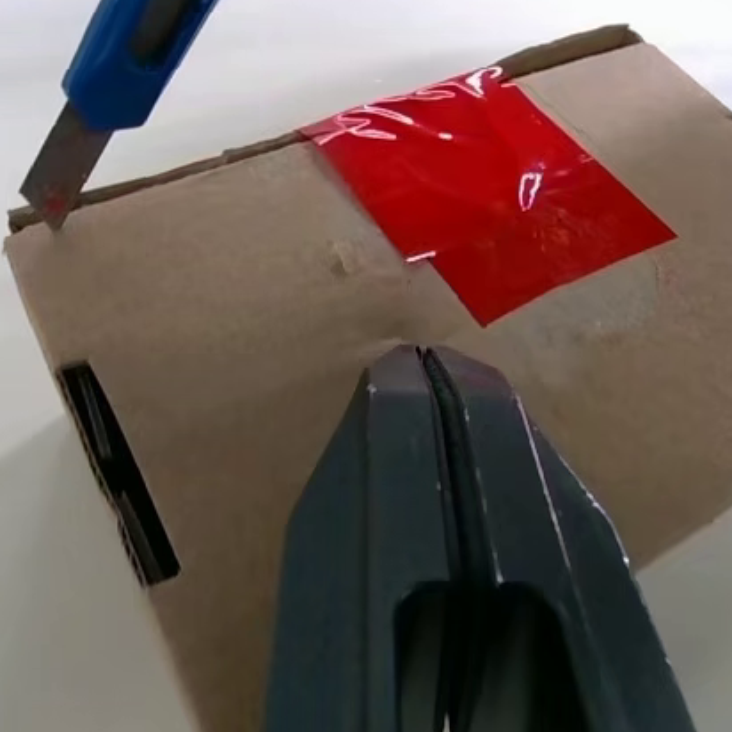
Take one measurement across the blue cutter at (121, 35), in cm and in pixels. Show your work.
True span ≈ 1.2 cm
Edges: (92, 17), (176, 68)
Apparent span = √((176 - 92)² + (68 - 17)²) = 98 px
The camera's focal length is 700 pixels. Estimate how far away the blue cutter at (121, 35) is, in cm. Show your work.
Distance = focal length · true span / apparent span = 700 · 1.2 / 98 = 8.6 cm
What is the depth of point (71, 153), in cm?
10.5
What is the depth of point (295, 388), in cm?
10.0
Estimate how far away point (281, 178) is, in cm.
12.4
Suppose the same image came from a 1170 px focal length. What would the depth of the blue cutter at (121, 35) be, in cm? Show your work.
Distance = focal length · true span / apparent span = 1170 · 1.2 / 98 = 14.3 cm
